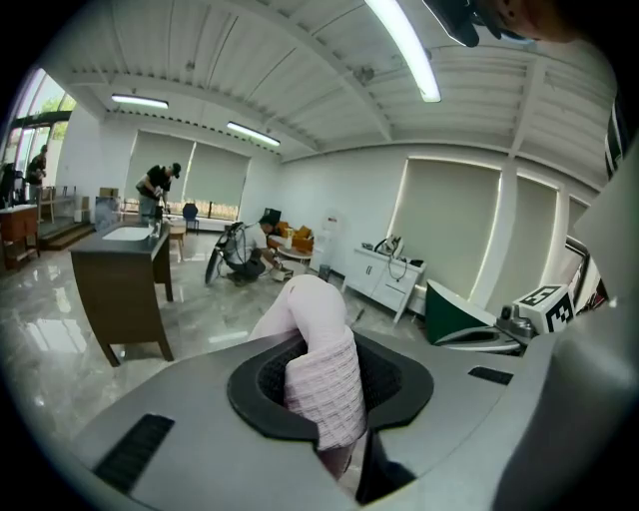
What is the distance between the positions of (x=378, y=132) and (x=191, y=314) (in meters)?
3.833

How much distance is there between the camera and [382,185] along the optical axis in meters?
2.584

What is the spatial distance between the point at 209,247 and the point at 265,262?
1.378 m

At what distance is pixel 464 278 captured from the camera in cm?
178.3

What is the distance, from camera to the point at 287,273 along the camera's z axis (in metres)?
2.287

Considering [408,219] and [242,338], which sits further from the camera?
[408,219]

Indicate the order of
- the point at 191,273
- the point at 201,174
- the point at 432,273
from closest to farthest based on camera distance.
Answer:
1. the point at 191,273
2. the point at 432,273
3. the point at 201,174

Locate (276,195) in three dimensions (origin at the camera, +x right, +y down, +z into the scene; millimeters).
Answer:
(-1759, -2089, 4909)

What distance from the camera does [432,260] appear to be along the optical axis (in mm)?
2108

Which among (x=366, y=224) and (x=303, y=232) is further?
(x=303, y=232)

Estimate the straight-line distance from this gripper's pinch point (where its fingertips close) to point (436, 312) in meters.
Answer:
1.892

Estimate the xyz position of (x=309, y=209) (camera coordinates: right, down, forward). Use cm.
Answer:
(-45.9, -119.8, 382.3)

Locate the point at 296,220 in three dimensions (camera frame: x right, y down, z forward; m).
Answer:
(-0.862, -0.987, 4.147)

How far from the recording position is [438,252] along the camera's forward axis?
204.7 cm

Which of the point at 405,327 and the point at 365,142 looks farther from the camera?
the point at 365,142

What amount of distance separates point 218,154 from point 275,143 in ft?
6.792

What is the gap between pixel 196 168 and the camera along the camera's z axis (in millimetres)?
3099

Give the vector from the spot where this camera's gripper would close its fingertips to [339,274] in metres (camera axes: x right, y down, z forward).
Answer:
(0.277, 0.376, 3.096)

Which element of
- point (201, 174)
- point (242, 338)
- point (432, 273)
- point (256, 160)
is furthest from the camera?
point (256, 160)

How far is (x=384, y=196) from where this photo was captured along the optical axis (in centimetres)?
257.2

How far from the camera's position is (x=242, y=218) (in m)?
4.477

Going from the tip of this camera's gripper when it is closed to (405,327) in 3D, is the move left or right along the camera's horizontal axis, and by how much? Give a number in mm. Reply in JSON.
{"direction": "right", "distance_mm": 1052}

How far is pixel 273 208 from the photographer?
4.976 metres

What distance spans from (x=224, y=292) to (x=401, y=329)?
2.241 m

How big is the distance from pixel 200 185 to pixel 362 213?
4.514 meters

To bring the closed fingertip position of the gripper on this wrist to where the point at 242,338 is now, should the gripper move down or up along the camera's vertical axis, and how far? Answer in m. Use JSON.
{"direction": "down", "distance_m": 0.638}

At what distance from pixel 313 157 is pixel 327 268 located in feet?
10.451
